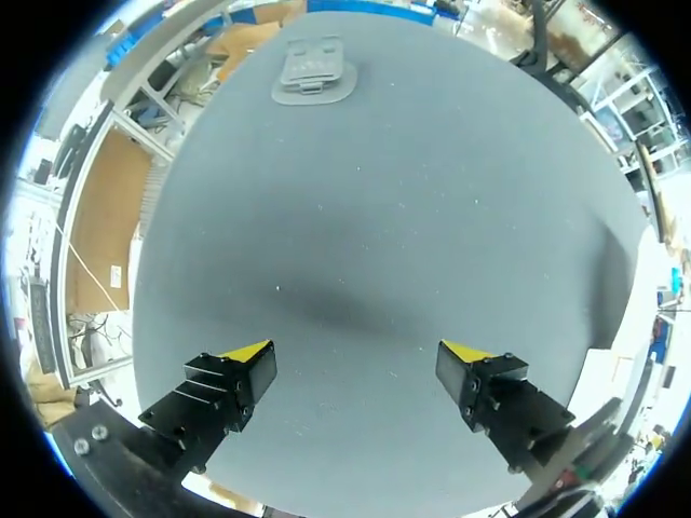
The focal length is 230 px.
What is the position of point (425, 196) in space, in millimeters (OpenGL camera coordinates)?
(55, 54, -164)

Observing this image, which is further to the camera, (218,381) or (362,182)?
(362,182)

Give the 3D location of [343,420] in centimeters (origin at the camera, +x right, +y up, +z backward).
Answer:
(-0.9, -12.0, -14.8)

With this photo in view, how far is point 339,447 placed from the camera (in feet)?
0.476

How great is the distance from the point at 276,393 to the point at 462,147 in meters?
0.261

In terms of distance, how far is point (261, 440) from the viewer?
142mm

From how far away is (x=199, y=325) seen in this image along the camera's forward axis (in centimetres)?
14.9

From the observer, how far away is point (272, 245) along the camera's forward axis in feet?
0.514

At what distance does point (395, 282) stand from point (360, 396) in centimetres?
9.0

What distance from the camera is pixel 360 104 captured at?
0.555ft

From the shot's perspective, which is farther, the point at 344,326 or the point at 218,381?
the point at 344,326

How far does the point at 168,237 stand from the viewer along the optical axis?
0.153m

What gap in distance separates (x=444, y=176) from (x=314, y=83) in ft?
0.475

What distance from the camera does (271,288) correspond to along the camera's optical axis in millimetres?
154

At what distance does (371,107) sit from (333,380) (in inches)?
9.10

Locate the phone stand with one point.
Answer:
(313,70)

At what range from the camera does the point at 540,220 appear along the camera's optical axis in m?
0.168
